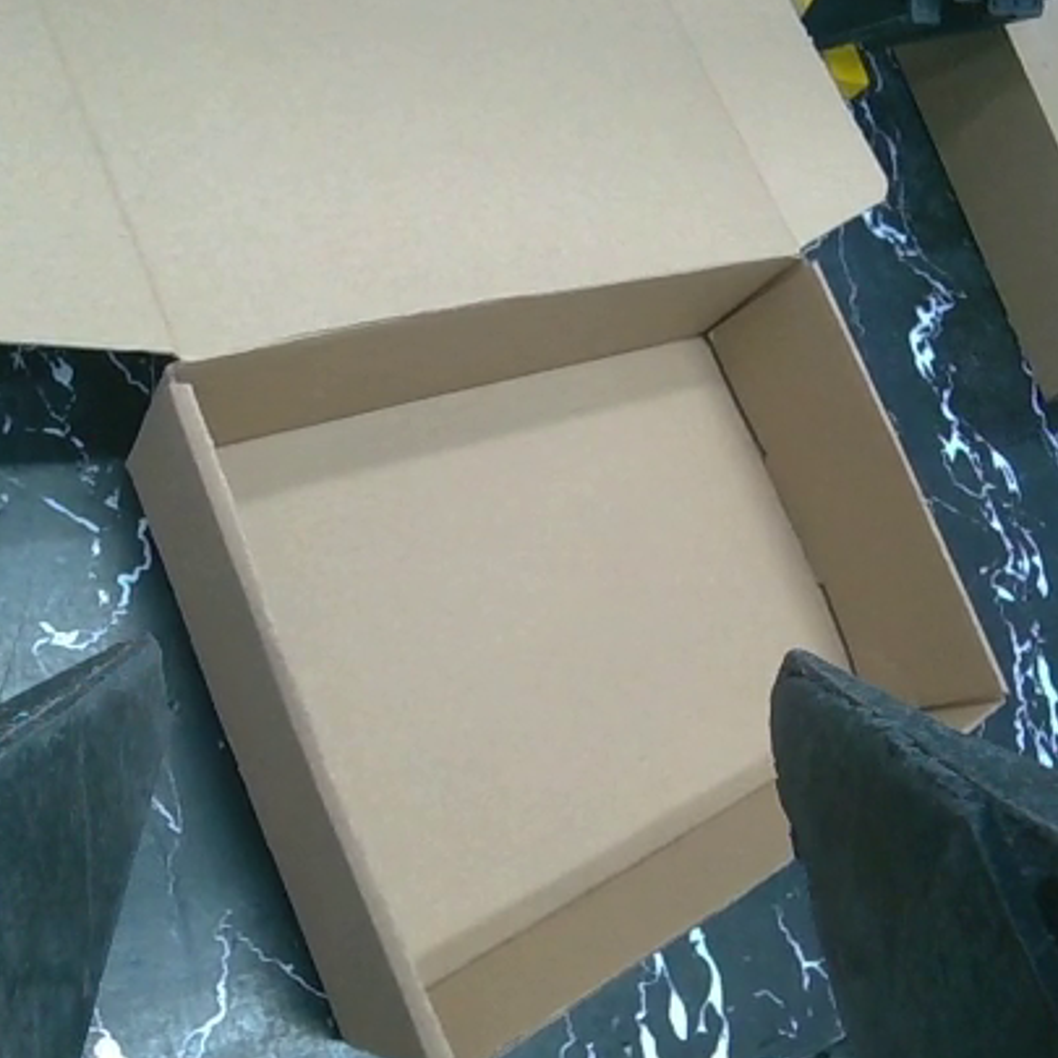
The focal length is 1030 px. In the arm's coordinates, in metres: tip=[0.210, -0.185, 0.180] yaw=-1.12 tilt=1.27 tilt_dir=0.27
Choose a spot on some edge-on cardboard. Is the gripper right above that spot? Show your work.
Edge-on cardboard: pixel (437, 184)
Going straight down, the gripper lands at: (179, 790)
Error right in the picture ≈ 0.046 m
Error up in the picture ≈ 0.182 m
Picture right, in the arm's axes = (cos(yaw), sin(yaw)) = (cos(-1.12), sin(-1.12)) = (0.436, -0.900)
Picture up, in the arm's axes = (-sin(yaw), cos(yaw)) = (0.900, 0.436)
Move = error right × picture right + error up × picture up = 0.046 × (0.436, -0.900) + 0.182 × (0.900, 0.436) = (0.184, 0.038) m
Goal = tip + move = (0.210, -0.185) + (0.184, 0.038) = (0.394, -0.147) m
Length of the move = √(0.184² + 0.038²) = 0.188 m
Lined up (within 0.02 m)? 0.188 ≥ 0.02, so no
